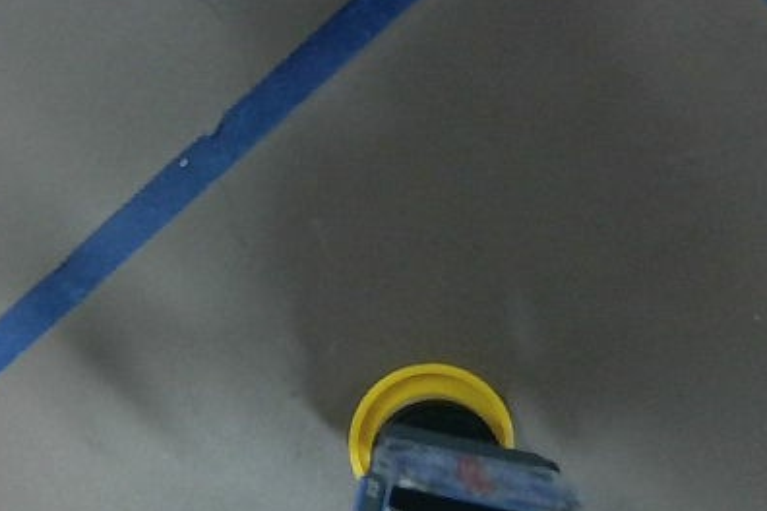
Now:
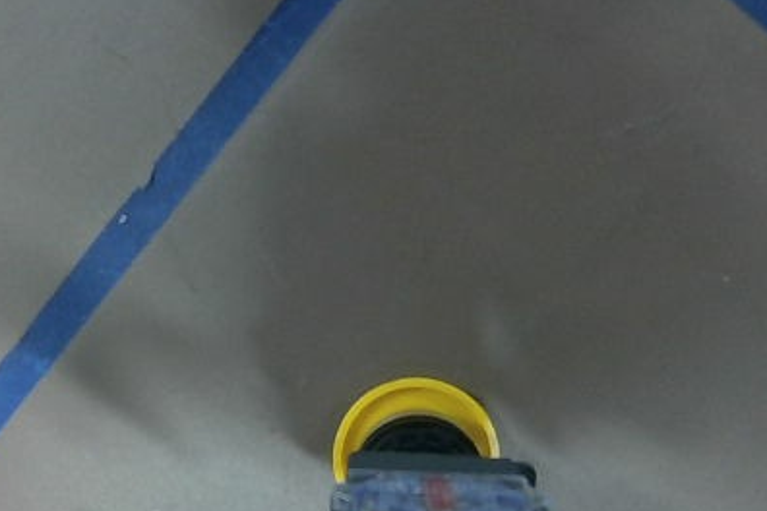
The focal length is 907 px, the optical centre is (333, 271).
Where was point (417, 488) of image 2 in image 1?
[454, 465]
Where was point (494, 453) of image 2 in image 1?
[510, 446]
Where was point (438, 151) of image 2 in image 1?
[502, 148]
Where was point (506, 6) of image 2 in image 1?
[592, 19]
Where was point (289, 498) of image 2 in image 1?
[298, 462]
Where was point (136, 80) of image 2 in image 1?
[220, 30]
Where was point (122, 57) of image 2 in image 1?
[211, 5]
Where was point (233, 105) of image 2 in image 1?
[311, 70]
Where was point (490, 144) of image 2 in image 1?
[554, 149]
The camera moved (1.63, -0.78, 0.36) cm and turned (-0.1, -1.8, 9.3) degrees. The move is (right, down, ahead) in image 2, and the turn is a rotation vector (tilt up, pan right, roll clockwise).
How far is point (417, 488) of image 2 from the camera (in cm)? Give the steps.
Same point in image 1: (454, 465)
Lens distortion: small
Without the rotation = (454, 465) rotated by (0.1, 1.8, -9.3) degrees = (513, 440)
Disparity in x = 513 - 417 = 96 px
Pixels from centre = 513 - 333 = 180 px
Depth = (focal length · move right - pixels from centre · move ahead) / disparity = (907 · 1.63 - 180 · 0.36) / 96 = (1478.41 - 64.8) / 96 = 1413.61 / 96 = 14.7 cm
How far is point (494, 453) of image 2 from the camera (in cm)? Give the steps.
Same point in image 1: (510, 446)
Lens distortion: small
Without the rotation = (510, 446) rotated by (0.1, 1.8, -9.3) degrees = (566, 412)
Disparity in x = 566 - 494 = 72 px
Pixels from centre = 566 - 333 = 233 px
Depth = (focal length · move right - pixels from centre · move ahead) / disparity = (907 · 1.63 - 233 · 0.36) / 72 = (1478.41 - 83.88) / 72 = 1394.53 / 72 = 19.4 cm
